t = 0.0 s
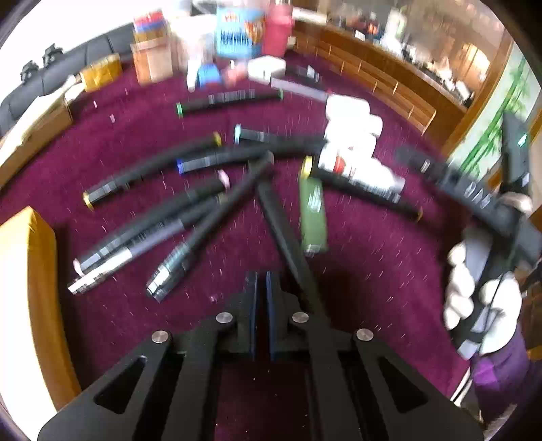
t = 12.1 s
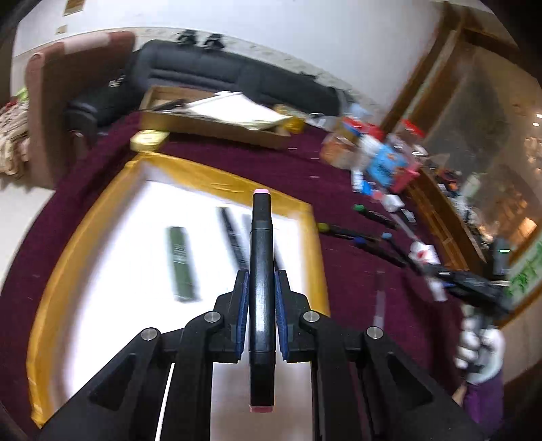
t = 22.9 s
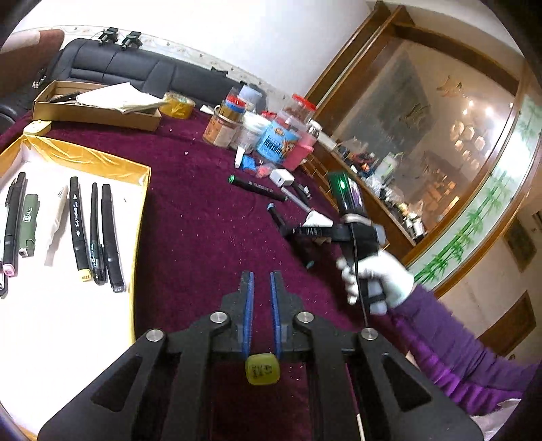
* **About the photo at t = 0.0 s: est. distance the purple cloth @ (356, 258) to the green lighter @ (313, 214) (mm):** 52
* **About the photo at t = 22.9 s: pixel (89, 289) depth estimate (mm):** 134
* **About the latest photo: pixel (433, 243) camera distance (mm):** 826
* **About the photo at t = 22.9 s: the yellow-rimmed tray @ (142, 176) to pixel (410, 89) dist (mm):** 1748
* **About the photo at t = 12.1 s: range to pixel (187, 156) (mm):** 317
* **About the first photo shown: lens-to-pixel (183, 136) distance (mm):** 205
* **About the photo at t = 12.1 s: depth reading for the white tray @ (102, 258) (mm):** 160
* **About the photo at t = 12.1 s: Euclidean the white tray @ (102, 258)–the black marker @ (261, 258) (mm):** 161
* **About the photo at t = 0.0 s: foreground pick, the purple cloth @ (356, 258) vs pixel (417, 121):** purple cloth @ (356, 258)
